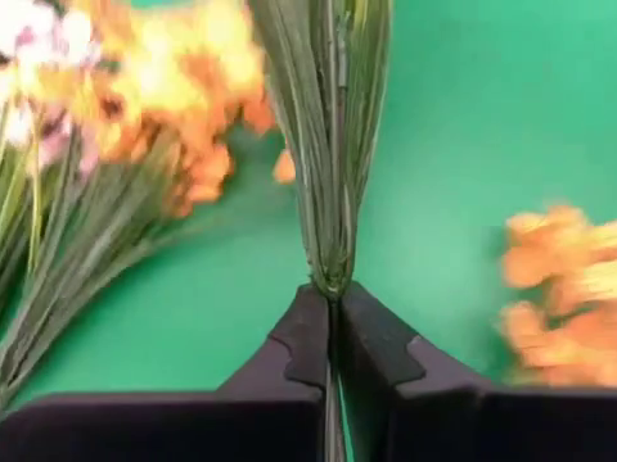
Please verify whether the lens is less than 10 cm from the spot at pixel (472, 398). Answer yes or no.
Yes
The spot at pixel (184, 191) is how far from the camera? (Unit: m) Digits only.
0.19
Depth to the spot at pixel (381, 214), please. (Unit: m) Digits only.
0.19
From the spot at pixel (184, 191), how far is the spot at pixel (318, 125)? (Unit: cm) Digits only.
11
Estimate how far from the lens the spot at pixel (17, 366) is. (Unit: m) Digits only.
0.18
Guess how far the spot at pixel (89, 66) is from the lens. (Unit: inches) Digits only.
7
